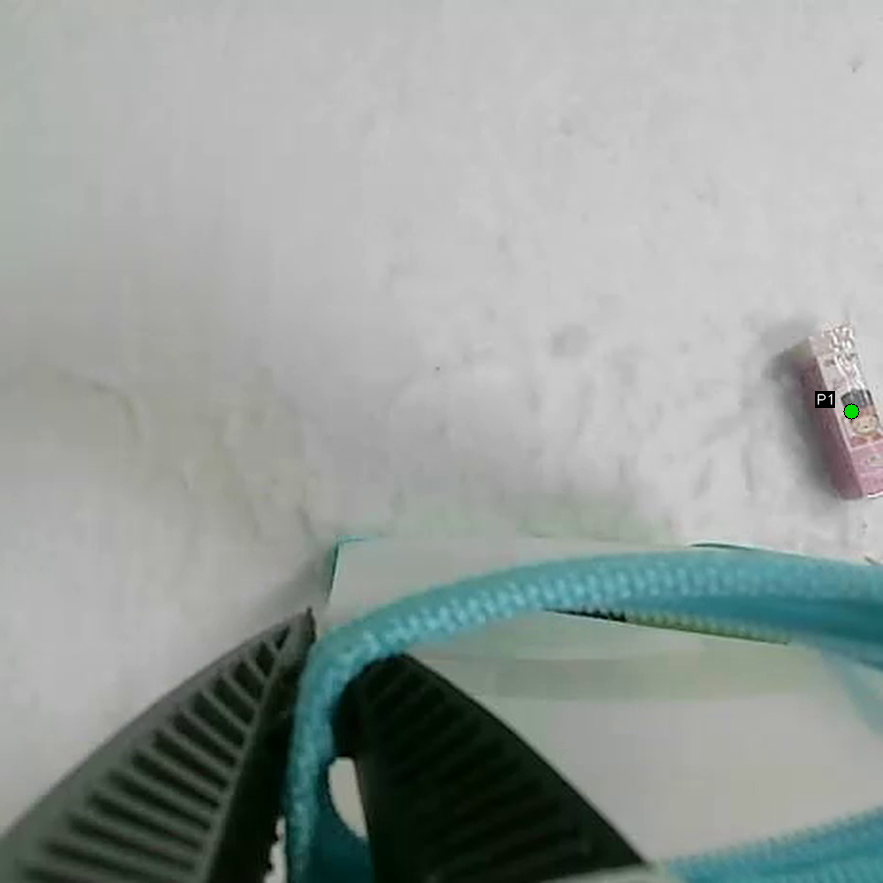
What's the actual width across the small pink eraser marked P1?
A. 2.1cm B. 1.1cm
A.

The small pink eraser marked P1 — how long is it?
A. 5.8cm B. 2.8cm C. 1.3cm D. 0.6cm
A.

